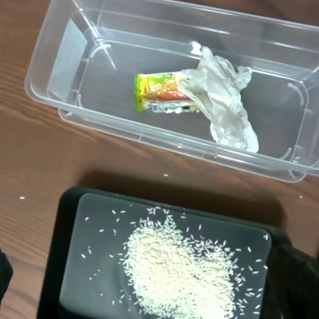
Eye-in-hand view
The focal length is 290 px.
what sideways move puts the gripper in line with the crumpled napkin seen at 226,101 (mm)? right: 100
